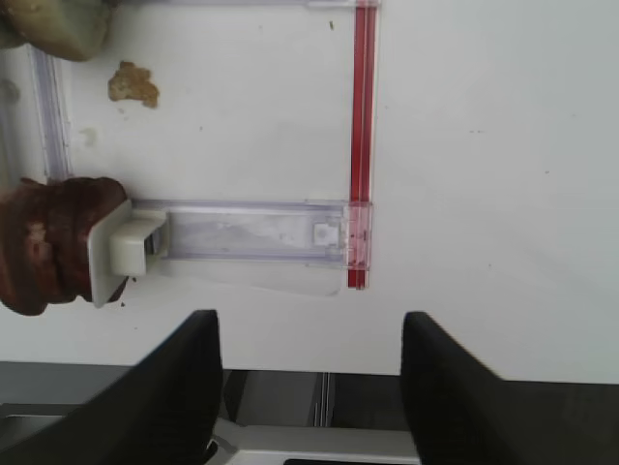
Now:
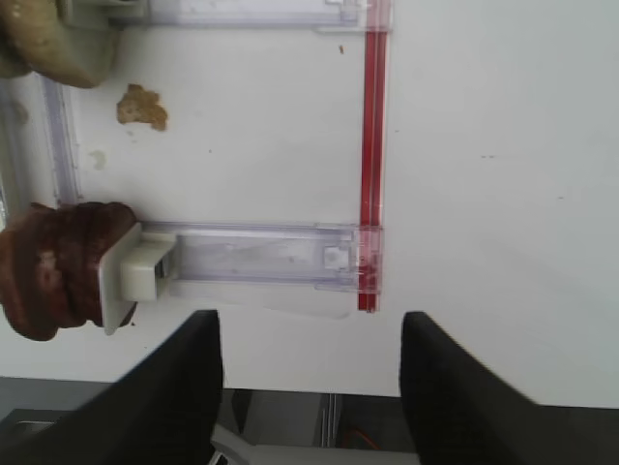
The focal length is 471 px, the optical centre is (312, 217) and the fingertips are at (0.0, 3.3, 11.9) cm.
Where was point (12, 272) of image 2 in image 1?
[1, 243]
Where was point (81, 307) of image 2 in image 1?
[70, 281]
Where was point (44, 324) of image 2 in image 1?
[32, 298]
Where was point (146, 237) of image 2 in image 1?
[136, 214]
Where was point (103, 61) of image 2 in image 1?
[96, 36]
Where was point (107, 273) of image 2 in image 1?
[97, 247]
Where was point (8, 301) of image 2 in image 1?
out of view
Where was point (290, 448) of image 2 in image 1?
[284, 427]
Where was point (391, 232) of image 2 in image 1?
[380, 208]
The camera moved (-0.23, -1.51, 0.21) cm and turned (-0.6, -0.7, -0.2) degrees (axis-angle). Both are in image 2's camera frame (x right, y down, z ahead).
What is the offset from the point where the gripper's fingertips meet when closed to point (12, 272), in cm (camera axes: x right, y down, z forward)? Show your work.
Match in image 1: (1, 243)
Lens distortion: small
With the camera's turn undone = (1, 243) rotated by (0.6, 0.7, 0.2) degrees = (9, 237)
Disparity in y = 237 - 272 = -35 px
Pixels from centre = 237 - 217 = 20 px
Depth = (focal length × move down - pixels from centre × move ahead) / disparity = (471 × (-1.51) - 20 × 0.21) / (-35) = (-711.21 - 4.2) / (-35) = -715.41 / (-35) = 20.4 cm
Right of the camera ≈ -12.8 cm
Down from the camera ≈ 2.3 cm
From the fingertips = (right, down, depth) - fingertips = (-12.8, 2.3, 20.4) - (0.0, 3.3, 11.9) = (-12.8, -1.0, 8.5) cm
Between the fingers? no
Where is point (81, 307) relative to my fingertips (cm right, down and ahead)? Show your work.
Match in image 1: (70, 281)
Lens distortion: small
With the camera's turn undone = (70, 281) rotated by (0.6, 0.7, 0.2) degrees = (77, 275)
Disparity in y = 275 - 307 = -32 px
Pixels from centre = 275 - 217 = 58 px
Depth = (focal length × move down - pixels from centre × move ahead) / disparity = (471 × (-1.51) - 58 × 0.21) / (-32) = (-711.21 - 12.18) / (-32) = -723.39 / (-32) = 22.6 cm
Right of the camera ≈ -10.9 cm
Down from the camera ≈ 4.3 cm
From the fingertips = (right, down, depth) - fingertips = (-10.9, 4.3, 22.6) - (0.0, 3.3, 11.9) = (-10.9, 1.0, 10.7) cm
Between the fingers? no
